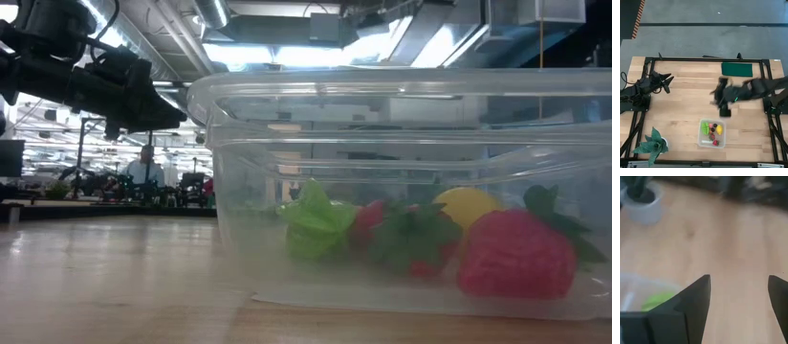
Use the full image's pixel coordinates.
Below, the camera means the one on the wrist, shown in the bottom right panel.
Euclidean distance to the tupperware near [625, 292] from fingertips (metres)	0.351
